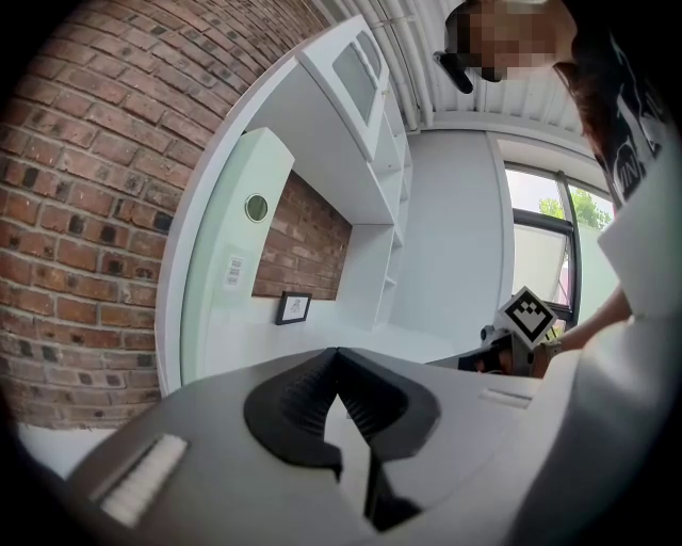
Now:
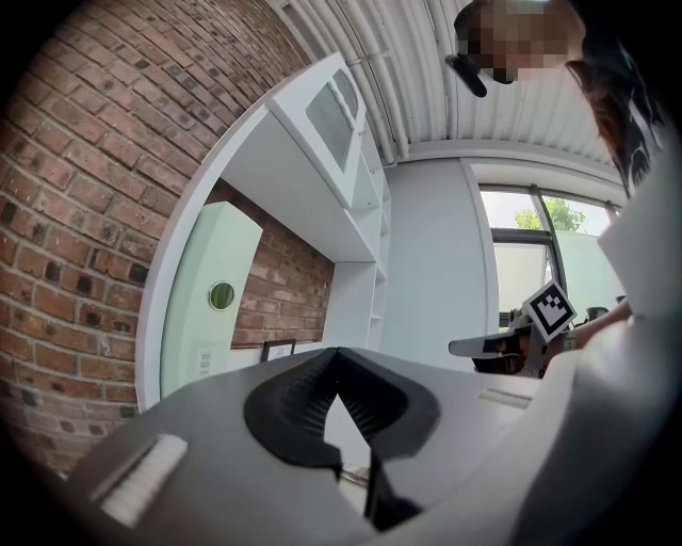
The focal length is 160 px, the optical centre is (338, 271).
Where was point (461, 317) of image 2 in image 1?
[473, 293]
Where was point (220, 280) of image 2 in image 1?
[255, 193]
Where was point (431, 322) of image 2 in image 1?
[442, 294]
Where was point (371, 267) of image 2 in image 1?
[389, 230]
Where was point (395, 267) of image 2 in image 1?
[412, 236]
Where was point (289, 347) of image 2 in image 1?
[305, 300]
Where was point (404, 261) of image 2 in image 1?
[421, 231]
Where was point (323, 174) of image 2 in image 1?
[349, 125]
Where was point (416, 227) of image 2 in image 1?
[436, 198]
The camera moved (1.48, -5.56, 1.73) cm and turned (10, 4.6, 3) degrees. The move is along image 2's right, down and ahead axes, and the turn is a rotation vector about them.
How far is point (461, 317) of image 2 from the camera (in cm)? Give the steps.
In image 1: (473, 293)
Lens distortion: too large to triangulate
Estimated depth ≈ 99.3 cm
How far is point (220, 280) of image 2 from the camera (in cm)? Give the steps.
In image 1: (255, 193)
Lens distortion: too large to triangulate
Estimated depth ≈ 13.1 cm
